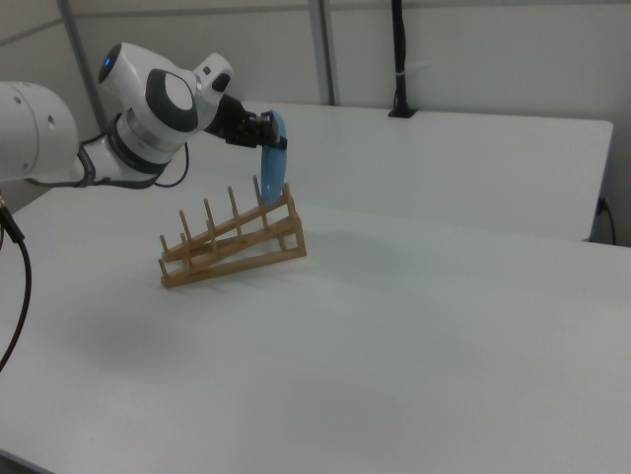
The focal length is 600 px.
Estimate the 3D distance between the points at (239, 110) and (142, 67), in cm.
19.0
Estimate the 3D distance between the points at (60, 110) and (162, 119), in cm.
18.3
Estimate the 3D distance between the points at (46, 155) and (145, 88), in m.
0.24
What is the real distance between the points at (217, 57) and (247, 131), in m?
0.14
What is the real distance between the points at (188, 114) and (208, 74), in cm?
12.4
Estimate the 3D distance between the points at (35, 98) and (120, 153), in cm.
23.1
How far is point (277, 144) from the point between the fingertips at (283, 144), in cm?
2.6
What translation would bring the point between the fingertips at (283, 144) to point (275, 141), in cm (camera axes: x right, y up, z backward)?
-1.3, 0.2, 2.6
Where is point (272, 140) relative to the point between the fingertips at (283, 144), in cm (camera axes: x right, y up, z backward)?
-1.9, 0.3, 3.1
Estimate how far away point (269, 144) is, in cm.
112.9
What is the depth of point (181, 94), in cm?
89.4
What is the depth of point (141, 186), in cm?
94.6
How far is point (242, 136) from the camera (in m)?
1.09
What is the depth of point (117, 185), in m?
0.92
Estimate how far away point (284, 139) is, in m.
1.13
